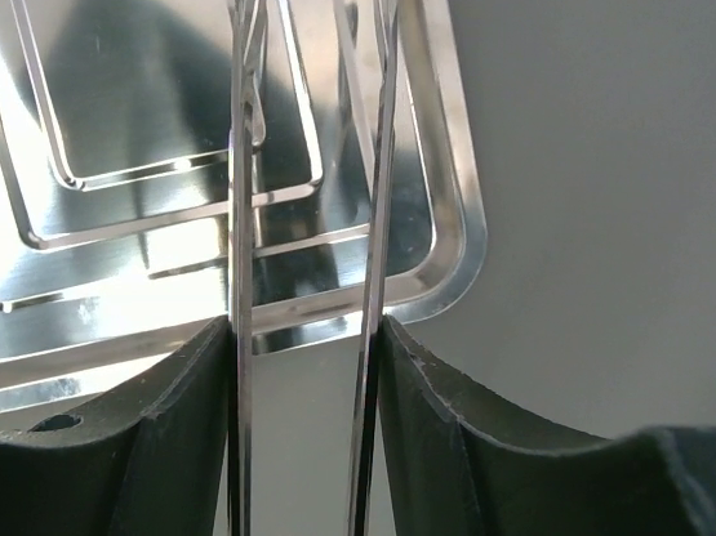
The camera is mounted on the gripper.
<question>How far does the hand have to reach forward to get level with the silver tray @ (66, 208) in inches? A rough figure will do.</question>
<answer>3</answer>
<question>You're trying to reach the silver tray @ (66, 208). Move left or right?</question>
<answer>left</answer>
